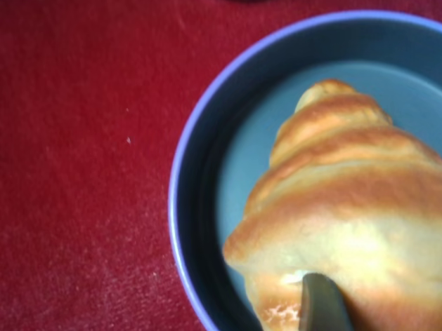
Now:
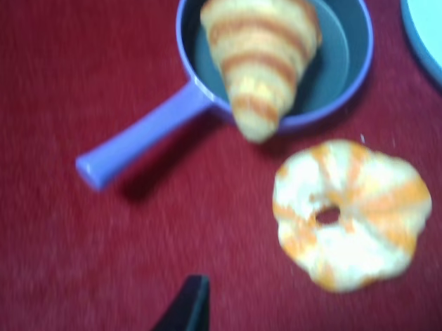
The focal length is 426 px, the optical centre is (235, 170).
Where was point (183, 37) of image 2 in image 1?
[192, 238]
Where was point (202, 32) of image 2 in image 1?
[225, 197]
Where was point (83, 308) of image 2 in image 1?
out of view
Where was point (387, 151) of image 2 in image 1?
out of view
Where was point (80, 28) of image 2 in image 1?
[30, 239]
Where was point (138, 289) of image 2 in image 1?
out of view
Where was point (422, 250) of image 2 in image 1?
out of view
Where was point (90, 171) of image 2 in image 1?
out of view
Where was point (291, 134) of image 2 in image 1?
out of view
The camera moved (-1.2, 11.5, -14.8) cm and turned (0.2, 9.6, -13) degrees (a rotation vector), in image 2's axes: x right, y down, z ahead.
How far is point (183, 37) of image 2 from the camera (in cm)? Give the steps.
Same point in image 1: (192, 238)
Lens distortion: small
Corrected for the turn = (192, 238) rotated by (-0.2, -9.6, 13) degrees = (103, 222)
Parallax in y = 222 - 37 = 185 px
Pixels from centre = 222 - 170 = 52 px
Depth = (focal length * move down - pixels from centre * move ahead) / parallax = (426 * 11.5 - 52 * (-14.8)) / 185 = (4899 - (-769.6)) / 185 = 5668.6 / 185 = 30.6 cm
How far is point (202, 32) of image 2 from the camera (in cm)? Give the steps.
Same point in image 1: (225, 197)
Lens distortion: small
Corrected for the turn = (225, 197) rotated by (-0.2, -9.6, 13) degrees = (147, 188)
Parallax in y = 188 - 32 = 156 px
Pixels from centre = 188 - 170 = 18 px
Depth = (focal length * move down - pixels from centre * move ahead) / parallax = (426 * 11.5 - 18 * (-14.8)) / 156 = (4899 - (-266.4)) / 156 = 5165.4 / 156 = 33.1 cm
